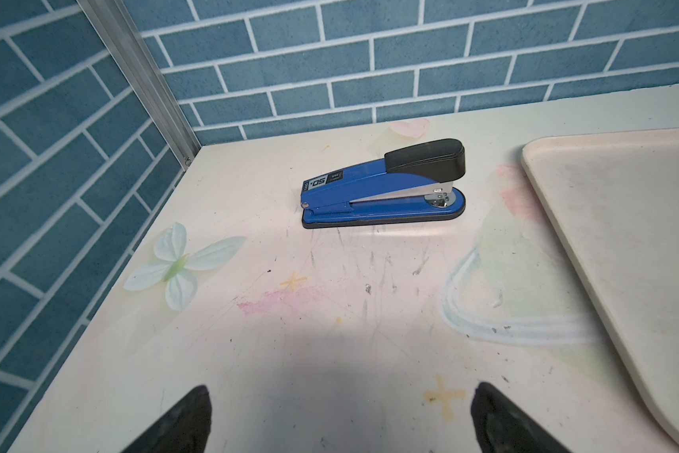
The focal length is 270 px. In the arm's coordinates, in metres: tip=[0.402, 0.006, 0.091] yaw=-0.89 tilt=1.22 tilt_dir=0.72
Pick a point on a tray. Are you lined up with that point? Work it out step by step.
Tray: at (648, 249)
Where the gripper would land if it went straight down: (355, 439)
Error right in the picture ≈ 0.230 m
Error up in the picture ≈ 0.103 m
Picture right, in the arm's axes = (cos(yaw), sin(yaw)) = (cos(-0.89), sin(-0.89)) = (0.629, -0.777)
Picture up, in the arm's axes = (-sin(yaw), cos(yaw)) = (0.777, 0.629)
Move = error right · picture right + error up · picture up = 0.230 · (0.629, -0.777) + 0.103 · (0.777, 0.629) = (0.225, -0.114) m
New position = tip + move = (0.402, 0.006) + (0.225, -0.114) = (0.627, -0.108) m
Distance to move = √(0.225² + (-0.114)²) = 0.252 m
Lined up (within 0.02 m)? 0.252 ≥ 0.02, so no
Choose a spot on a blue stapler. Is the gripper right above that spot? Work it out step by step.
Blue stapler: at (381, 187)
Where the gripper would land if it went straight down: (355, 439)
Error right in the picture ≈ 0.034 m
Error up in the picture ≈ 0.160 m
Picture right, in the arm's axes = (cos(yaw), sin(yaw)) = (cos(-0.89), sin(-0.89)) = (0.629, -0.777)
Picture up, in the arm's axes = (-sin(yaw), cos(yaw)) = (0.777, 0.629)
Move = error right · picture right + error up · picture up = 0.034 · (0.629, -0.777) + 0.160 · (0.777, 0.629) = (0.146, 0.074) m
New position = tip + move = (0.402, 0.006) + (0.146, 0.074) = (0.548, 0.080) m
Distance to move = √(0.146² + 0.074²) = 0.164 m
Lined up (within 0.02 m)? 0.164 ≥ 0.02, so no
